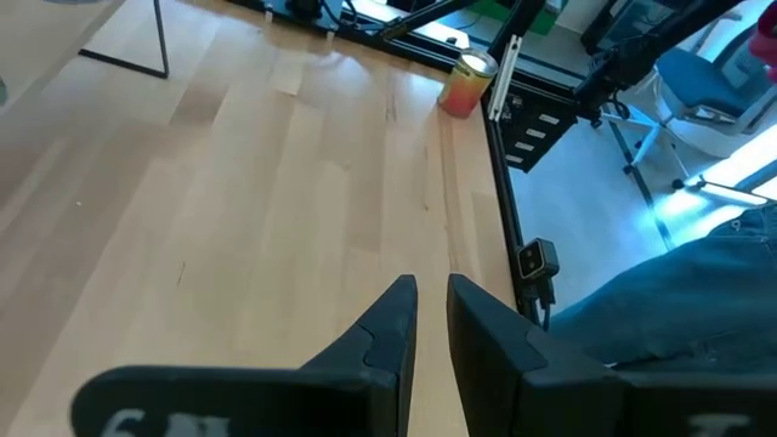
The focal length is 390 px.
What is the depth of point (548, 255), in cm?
50.5
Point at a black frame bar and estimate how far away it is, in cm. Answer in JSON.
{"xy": [123, 62], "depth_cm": 51.9}
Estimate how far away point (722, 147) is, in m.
2.514
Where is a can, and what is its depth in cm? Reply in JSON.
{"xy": [476, 67], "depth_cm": 63.0}
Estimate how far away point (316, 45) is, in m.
0.685
